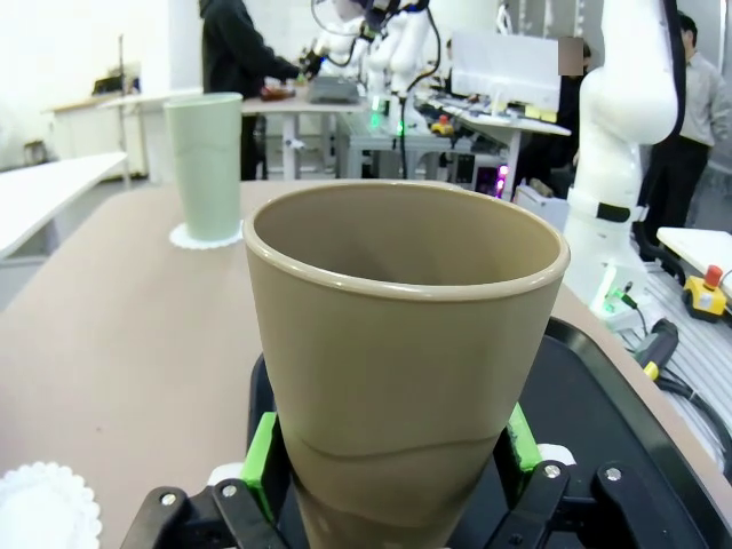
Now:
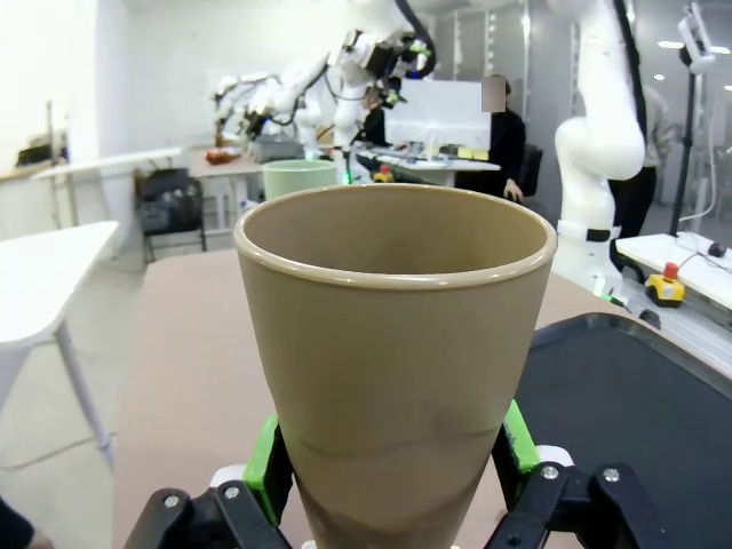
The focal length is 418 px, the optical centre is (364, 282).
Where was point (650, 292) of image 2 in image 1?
[686, 297]
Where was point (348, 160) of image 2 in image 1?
[403, 107]
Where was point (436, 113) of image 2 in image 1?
[504, 67]
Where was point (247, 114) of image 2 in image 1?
[306, 53]
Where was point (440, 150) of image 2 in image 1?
[508, 106]
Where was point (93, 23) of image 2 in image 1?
out of view
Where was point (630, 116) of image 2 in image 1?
[663, 65]
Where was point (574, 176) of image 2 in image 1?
[593, 136]
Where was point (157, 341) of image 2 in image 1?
[60, 269]
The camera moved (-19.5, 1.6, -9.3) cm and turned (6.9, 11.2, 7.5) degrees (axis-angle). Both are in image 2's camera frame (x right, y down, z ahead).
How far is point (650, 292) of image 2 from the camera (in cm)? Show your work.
In image 1: (686, 297)
Lens distortion: too large to triangulate
Depth: about 86.0 cm
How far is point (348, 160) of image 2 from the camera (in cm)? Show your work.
In image 1: (403, 107)
Lens distortion: too large to triangulate
Depth: about 197.5 cm
